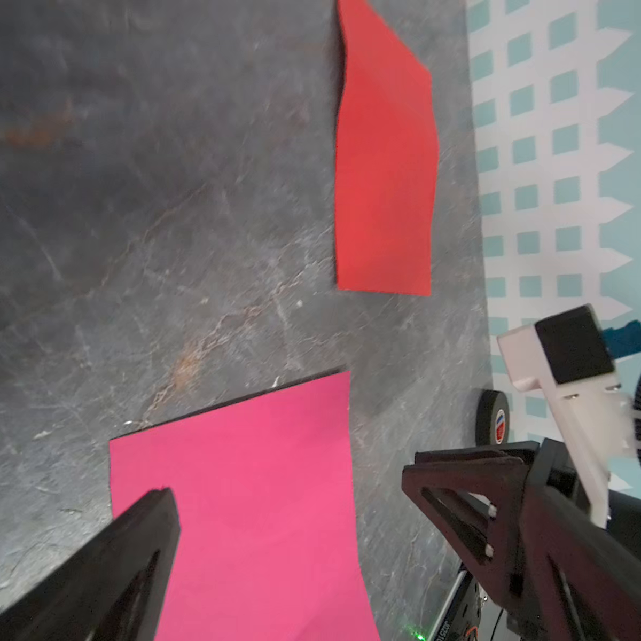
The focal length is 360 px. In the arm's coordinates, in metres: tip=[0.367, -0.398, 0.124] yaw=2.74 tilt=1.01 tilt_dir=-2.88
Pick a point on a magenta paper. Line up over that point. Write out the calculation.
Magenta paper: at (247, 500)
Where the gripper would land: (163, 445)
Error right in the picture ≈ 0.047 m
Error up in the picture ≈ -0.037 m
Picture right, in the arm's axes = (cos(yaw), sin(yaw)) = (cos(2.74), sin(2.74)) = (-0.920, 0.391)
Picture up, in the arm's axes = (-sin(yaw), cos(yaw)) = (-0.391, -0.920)
Move = error right · picture right + error up · picture up = 0.047 · (-0.920, 0.391) + (-0.037) · (-0.391, -0.920) = (-0.029, 0.052) m
New position = tip + move = (0.367, -0.398) + (-0.029, 0.052) = (0.338, -0.346) m
Length of the move = √((-0.029)² + 0.052²) = 0.060 m
Already lined up (within 0.02 m)? 0.060 ≥ 0.02, so no
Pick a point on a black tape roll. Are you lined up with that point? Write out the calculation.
Black tape roll: at (495, 424)
Where the gripper would land: (163, 445)
Error right in the picture ≈ 0.422 m
Error up in the picture ≈ -0.059 m, ignoring height (the point only appears above the landing spot because of the viewpoint)
Picture right, in the arm's axes = (cos(yaw), sin(yaw)) = (cos(2.74), sin(2.74)) = (-0.920, 0.391)
Picture up, in the arm's axes = (-sin(yaw), cos(yaw)) = (-0.391, -0.920)
Move = error right · picture right + error up · picture up = 0.422 · (-0.920, 0.391) + (-0.059) · (-0.391, -0.920) = (-0.365, 0.219) m
New position = tip + move = (0.367, -0.398) + (-0.365, 0.219) = (0.002, -0.179) m
Length of the move = √((-0.365)² + 0.219²) = 0.426 m
Lined up (within 0.02 m)? 0.426 ≥ 0.02, so no
